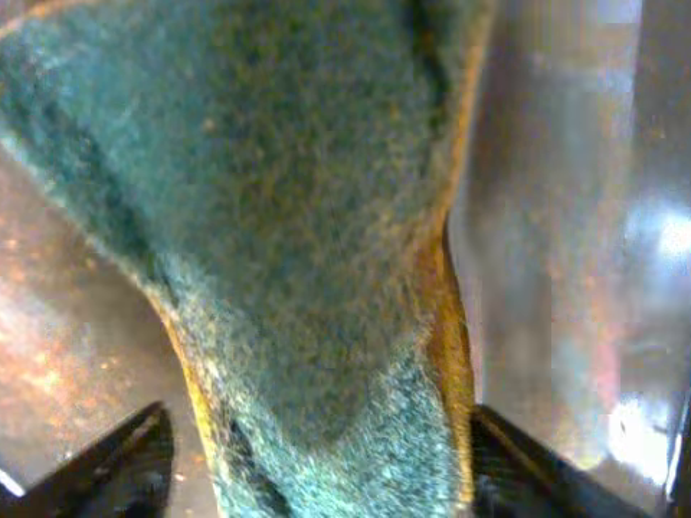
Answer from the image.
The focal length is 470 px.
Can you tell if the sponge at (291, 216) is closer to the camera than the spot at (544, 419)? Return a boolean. true
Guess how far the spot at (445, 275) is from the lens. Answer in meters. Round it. roughly 0.09 m
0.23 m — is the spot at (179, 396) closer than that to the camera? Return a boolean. true
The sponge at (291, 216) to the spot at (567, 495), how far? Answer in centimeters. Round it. roughly 6 cm
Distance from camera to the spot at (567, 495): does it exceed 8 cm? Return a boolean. false
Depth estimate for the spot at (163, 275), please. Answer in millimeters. roughly 82 mm
